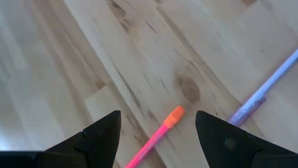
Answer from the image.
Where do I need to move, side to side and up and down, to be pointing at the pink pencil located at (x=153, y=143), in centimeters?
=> left by 0.3 and down by 5.6
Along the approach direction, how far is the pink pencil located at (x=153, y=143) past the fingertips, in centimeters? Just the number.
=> 4.8
